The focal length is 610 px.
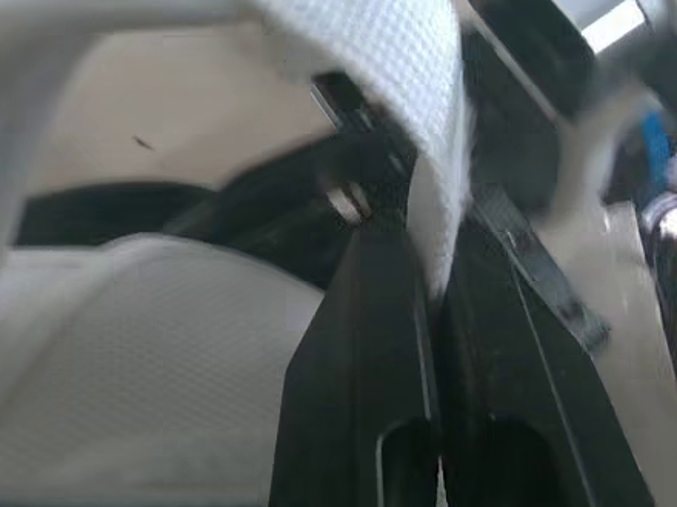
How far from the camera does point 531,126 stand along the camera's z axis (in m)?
0.14

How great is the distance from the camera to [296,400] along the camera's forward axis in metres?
0.06

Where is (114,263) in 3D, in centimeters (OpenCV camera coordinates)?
(-3.8, 0.2, 10.5)

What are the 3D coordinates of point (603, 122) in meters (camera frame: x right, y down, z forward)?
(0.055, -0.027, 0.122)

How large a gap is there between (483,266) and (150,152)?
0.547 feet

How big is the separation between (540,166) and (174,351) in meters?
0.09

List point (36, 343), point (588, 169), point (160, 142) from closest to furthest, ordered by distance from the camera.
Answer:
point (36, 343), point (588, 169), point (160, 142)

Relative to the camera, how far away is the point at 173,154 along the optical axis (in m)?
0.22

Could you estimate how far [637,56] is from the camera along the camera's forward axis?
0.302ft

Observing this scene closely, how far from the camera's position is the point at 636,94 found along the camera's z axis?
111mm

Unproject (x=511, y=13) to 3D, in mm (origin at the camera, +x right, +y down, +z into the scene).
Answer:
(31, -43, 104)

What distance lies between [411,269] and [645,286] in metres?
0.30

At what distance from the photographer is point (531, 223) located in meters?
0.14

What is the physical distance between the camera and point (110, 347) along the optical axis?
0.10m

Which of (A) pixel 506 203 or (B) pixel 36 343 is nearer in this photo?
(B) pixel 36 343

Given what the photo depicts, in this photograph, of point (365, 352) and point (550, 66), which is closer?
point (365, 352)

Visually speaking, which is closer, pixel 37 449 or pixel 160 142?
pixel 37 449

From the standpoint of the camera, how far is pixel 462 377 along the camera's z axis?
0.206 feet

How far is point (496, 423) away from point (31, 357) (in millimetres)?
69

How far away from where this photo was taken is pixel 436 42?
0.07 metres

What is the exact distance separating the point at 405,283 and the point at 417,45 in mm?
28

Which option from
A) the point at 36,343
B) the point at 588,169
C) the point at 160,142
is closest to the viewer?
the point at 36,343
